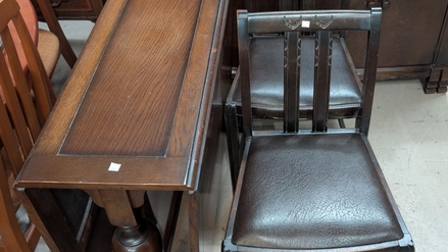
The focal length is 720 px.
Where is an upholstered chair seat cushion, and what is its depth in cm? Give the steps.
Position in the image: (313, 194)
Edge pixels: (242, 190), (387, 198)
Size in pixels = √((387 - 242)² + (198 - 190)²) = 145 px
Actual size ≈ 40.3 cm
Distance from the camera = focal length × actual size / size in pixels = 720 × 40.3 / 145 = 200.1 cm
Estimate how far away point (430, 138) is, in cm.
271.4
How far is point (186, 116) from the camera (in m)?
1.866
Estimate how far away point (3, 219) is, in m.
1.925
